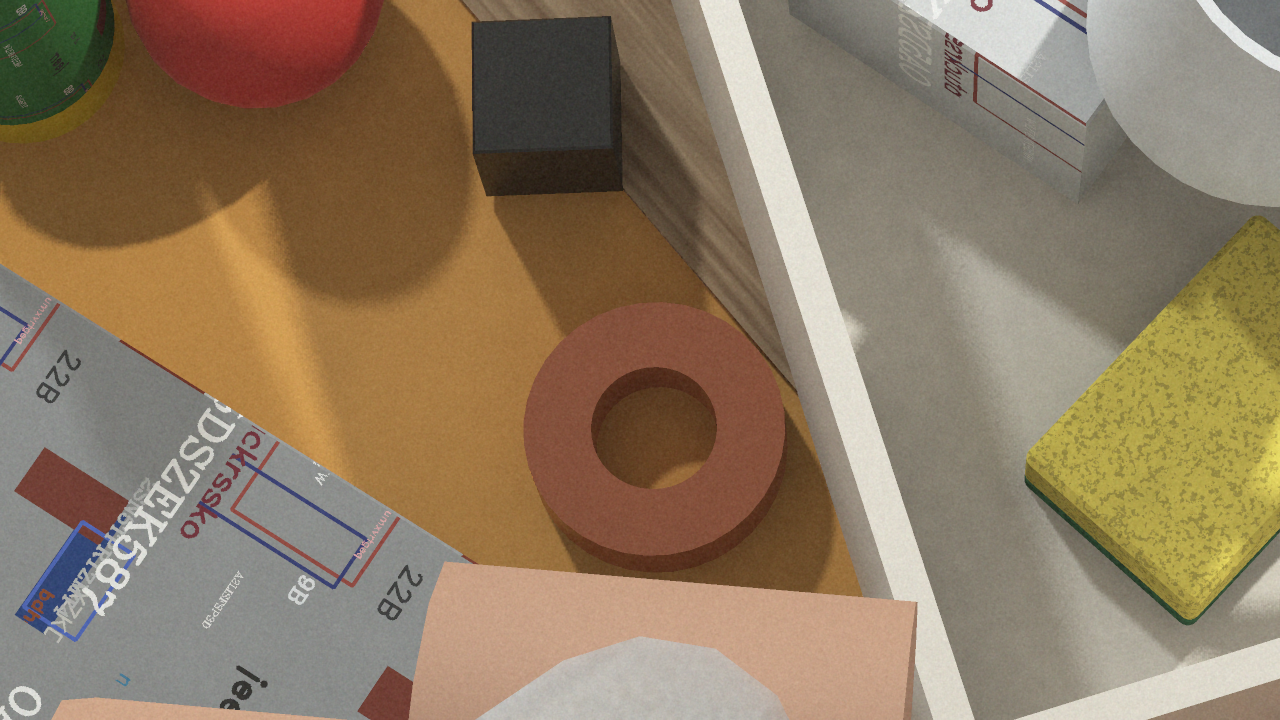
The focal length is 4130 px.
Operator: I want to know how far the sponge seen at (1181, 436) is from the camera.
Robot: ~102.7 cm
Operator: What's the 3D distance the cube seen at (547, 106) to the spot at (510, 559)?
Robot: ~11.6 cm
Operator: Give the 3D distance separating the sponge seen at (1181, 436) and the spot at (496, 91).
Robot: ~19.4 cm
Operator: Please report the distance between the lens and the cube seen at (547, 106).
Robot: ~105.1 cm
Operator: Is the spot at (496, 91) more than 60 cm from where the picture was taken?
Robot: yes
